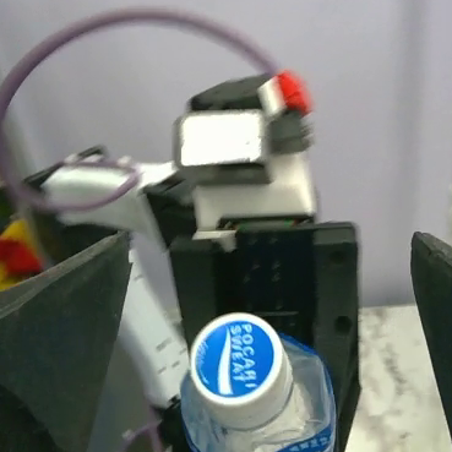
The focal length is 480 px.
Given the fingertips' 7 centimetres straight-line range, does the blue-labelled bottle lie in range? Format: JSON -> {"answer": true}
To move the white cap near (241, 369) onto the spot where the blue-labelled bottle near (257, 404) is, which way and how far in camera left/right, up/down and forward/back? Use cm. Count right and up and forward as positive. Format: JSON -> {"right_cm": 0.5, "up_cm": -1.0, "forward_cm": -0.3}
